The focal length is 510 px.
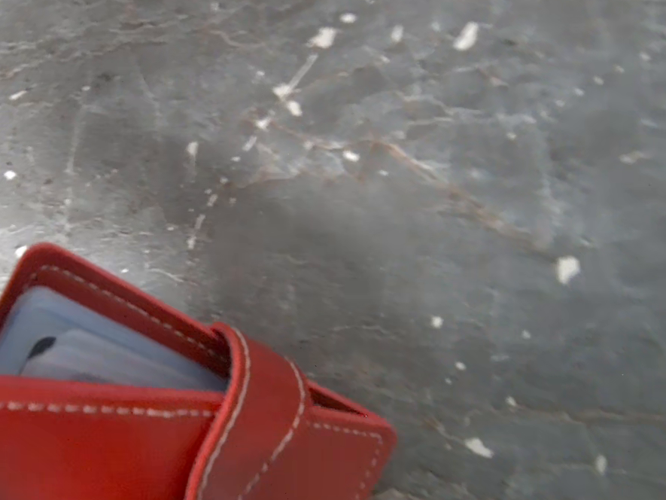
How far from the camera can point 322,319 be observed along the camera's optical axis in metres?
0.148

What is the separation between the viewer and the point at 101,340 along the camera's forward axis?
0.301ft

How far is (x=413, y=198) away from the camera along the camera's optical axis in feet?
0.494

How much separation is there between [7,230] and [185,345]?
0.313 ft

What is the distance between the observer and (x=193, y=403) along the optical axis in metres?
0.085

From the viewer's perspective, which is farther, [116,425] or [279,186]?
[279,186]

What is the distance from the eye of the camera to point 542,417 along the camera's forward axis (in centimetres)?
14.6

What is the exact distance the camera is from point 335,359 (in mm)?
147

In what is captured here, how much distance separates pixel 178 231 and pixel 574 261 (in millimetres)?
106

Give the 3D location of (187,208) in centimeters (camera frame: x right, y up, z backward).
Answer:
(-4.5, 1.2, -15.1)

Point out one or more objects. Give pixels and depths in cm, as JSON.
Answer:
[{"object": "snap strap", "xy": [265, 432], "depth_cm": 9.9}]

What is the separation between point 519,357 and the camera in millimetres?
147

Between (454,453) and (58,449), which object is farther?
(454,453)

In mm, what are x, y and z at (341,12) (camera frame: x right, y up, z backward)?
(0, 64, -155)

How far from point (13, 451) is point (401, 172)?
0.383 ft

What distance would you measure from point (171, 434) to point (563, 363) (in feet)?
0.342

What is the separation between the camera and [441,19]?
0.505ft

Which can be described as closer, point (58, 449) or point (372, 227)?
point (58, 449)
